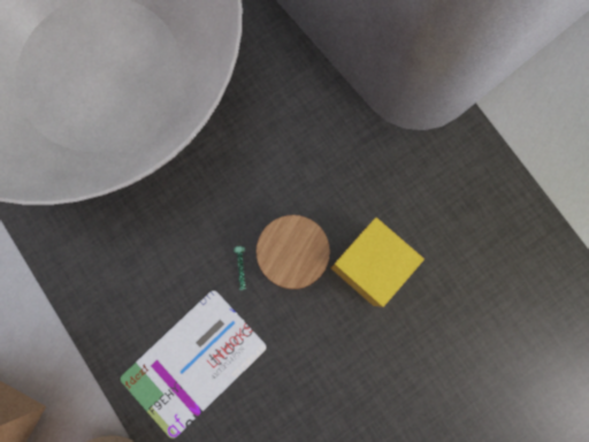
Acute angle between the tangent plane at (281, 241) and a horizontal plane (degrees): 0°
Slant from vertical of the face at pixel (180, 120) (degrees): 41°
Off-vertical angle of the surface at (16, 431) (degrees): 0°
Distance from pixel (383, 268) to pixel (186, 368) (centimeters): 15 centimetres
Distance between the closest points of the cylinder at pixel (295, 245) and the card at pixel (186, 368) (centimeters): 3 centimetres
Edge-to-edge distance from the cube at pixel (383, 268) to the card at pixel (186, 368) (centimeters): 7 centimetres
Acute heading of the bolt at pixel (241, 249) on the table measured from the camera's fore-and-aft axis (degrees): 5°
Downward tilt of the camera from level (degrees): 81°
